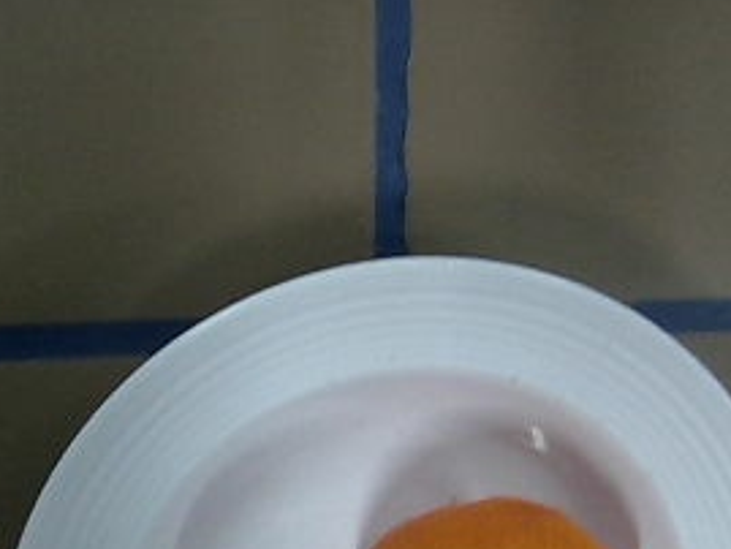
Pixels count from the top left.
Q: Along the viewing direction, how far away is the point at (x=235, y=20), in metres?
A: From the lens, the point at (x=235, y=20) is about 0.340 metres away.
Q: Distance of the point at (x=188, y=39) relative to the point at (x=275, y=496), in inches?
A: The real-world distance between the point at (x=275, y=496) and the point at (x=188, y=39) is approximately 5.0 inches.
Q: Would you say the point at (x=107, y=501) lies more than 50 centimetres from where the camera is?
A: No
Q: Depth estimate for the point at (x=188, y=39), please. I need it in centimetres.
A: The distance from the camera to the point at (x=188, y=39) is 33.7 centimetres.
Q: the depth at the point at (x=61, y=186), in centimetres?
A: The distance between the lens and the point at (x=61, y=186) is 33.3 centimetres.
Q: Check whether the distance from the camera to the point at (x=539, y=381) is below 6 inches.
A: No
